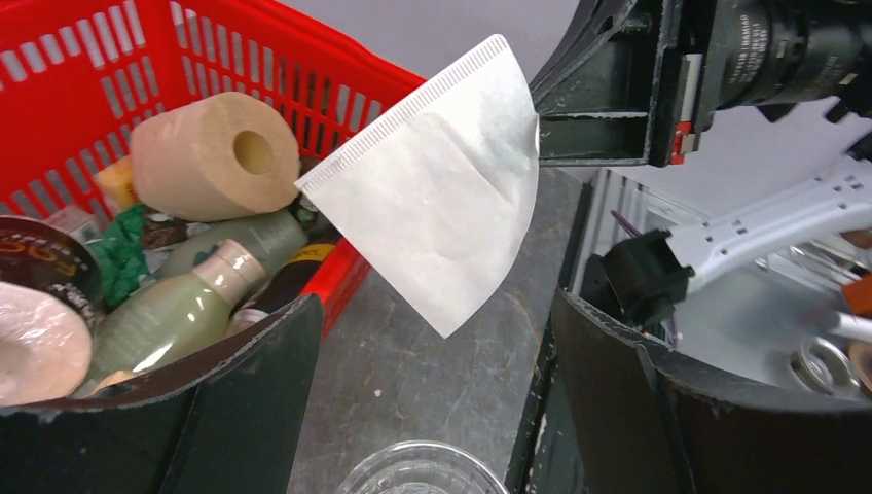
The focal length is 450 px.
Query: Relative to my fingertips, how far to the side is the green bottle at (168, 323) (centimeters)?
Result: 21.0 centimeters left
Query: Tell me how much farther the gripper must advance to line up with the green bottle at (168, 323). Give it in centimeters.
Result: approx. 9.2 centimeters
